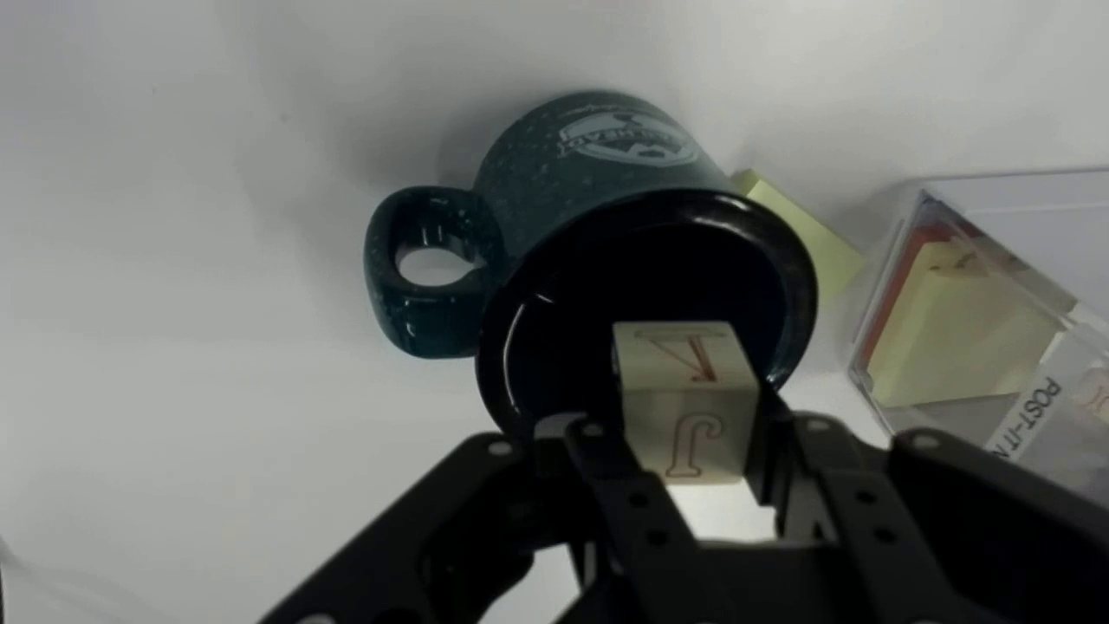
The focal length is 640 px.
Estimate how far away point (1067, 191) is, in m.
0.269
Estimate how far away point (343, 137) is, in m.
0.225
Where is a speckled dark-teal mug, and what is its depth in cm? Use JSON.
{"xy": [606, 230], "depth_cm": 16.0}
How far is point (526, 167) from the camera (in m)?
0.199
